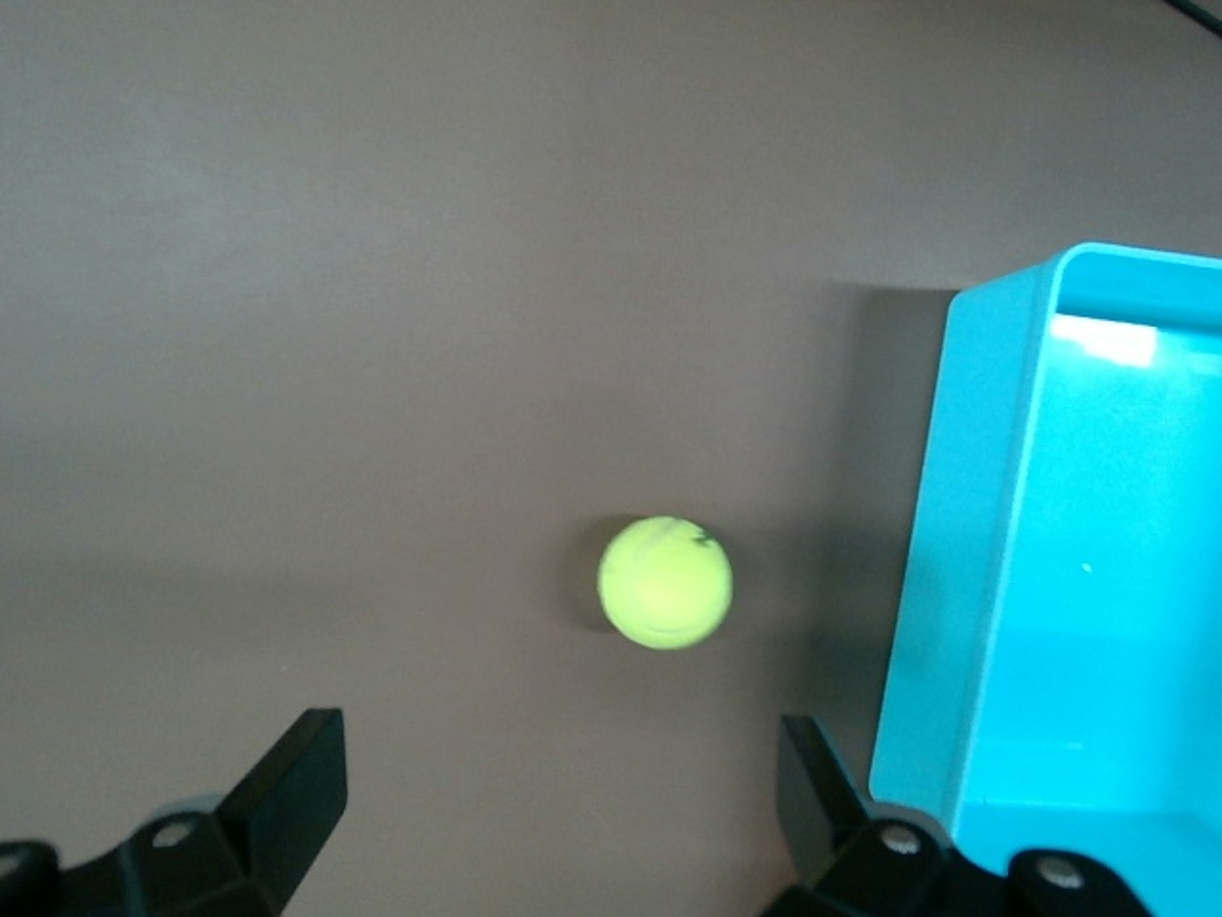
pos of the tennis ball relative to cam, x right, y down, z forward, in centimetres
(2.3, 5.3, 35.2)
